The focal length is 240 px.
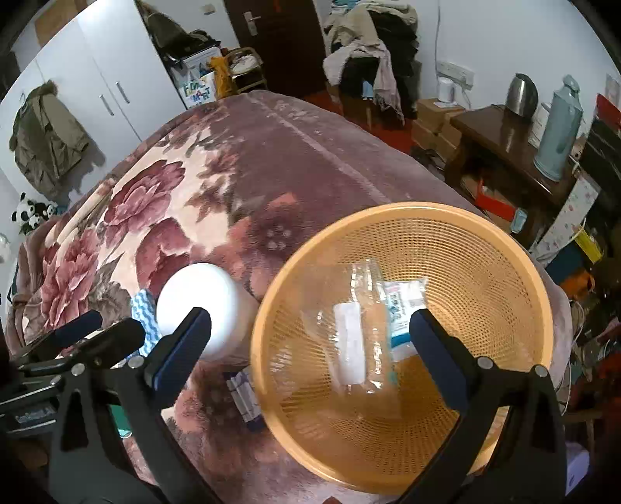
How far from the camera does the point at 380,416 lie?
0.660 ft

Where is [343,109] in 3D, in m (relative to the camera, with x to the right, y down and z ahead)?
(0.293, -1.095, 1.668)

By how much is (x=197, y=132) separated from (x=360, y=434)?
3.406 feet

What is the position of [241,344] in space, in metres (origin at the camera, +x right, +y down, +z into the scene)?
(-0.065, 0.098, 0.220)

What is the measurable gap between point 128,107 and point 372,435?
75.34 inches

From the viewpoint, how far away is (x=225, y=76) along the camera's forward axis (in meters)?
1.288

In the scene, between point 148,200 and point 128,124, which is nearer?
point 148,200

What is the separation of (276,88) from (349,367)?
7.768 ft

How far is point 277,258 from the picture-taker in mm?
376

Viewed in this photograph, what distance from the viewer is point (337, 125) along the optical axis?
587 mm

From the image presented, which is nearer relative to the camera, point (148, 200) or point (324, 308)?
point (324, 308)

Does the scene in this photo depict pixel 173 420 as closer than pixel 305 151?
Yes

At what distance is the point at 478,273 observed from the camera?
21.2 cm

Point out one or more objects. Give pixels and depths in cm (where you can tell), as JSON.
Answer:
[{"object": "chair", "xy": [372, 46], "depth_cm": 97.6}, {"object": "wooden table", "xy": [500, 144], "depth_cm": 57.9}, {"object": "ball", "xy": [194, 284], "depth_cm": 22.0}, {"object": "white-teal packet", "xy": [400, 306], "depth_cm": 25.7}, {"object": "clear packets", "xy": [348, 333]}, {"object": "kettle", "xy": [522, 92]}]

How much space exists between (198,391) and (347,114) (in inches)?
76.14

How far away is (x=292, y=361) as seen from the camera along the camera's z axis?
231 millimetres

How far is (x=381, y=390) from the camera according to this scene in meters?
0.214

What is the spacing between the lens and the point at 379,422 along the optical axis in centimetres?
19.5
